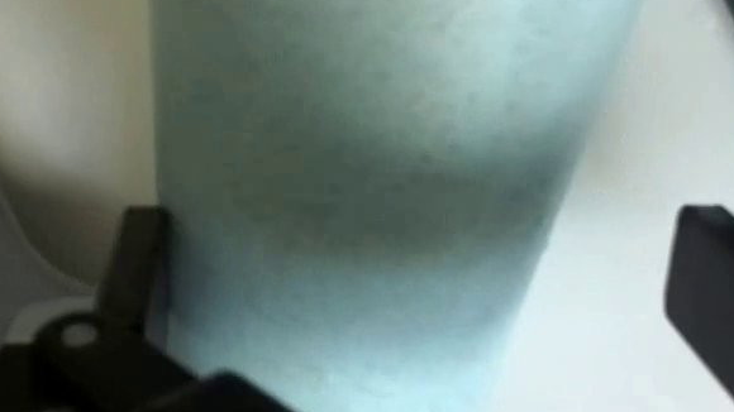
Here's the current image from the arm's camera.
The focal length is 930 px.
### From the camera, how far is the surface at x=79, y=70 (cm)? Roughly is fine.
Maybe 22 cm.

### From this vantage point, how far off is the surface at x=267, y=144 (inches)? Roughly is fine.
Depth: 5 in.

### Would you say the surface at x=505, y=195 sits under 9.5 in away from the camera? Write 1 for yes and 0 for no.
1

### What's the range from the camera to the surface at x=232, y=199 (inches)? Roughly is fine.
Roughly 5 in.

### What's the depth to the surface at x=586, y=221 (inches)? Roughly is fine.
8 in.

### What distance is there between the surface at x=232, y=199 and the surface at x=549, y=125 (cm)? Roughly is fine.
Around 5 cm, point to point.

